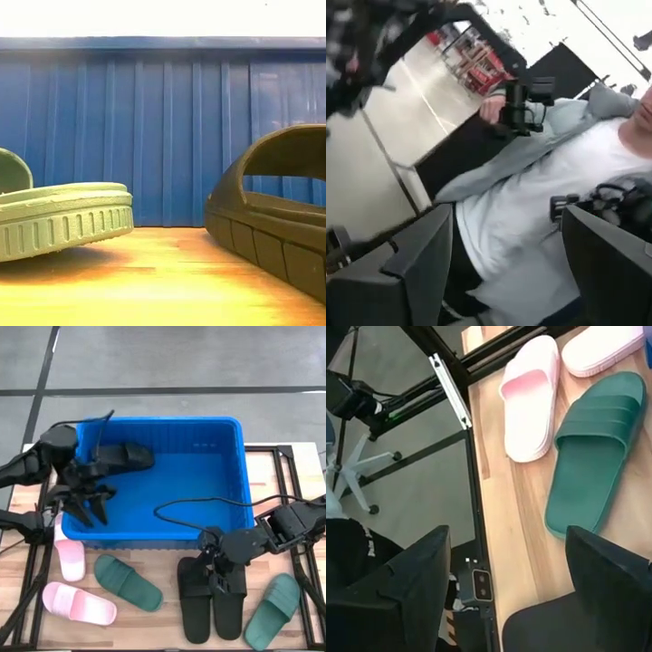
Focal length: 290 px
Q1. Which one is closer up, the surface at column 537, row 150 or the surface at column 588, row 265?
A1. surface at column 588, row 265

Q2. camera to the surface at column 551, row 102 distance pls
Answer in centimeters. Round it.
A2. 79

Q3. distance the surface at column 588, row 265 and the surface at column 549, row 242
Answer in centimeters. Round it.
A3. 71

Q4. depth of the surface at column 493, row 228
Answer in centimeters. Round it.
A4. 83

Q5. From the camera's point of view, is the surface at column 530, row 100 more than 40 cm away?
A5. Yep

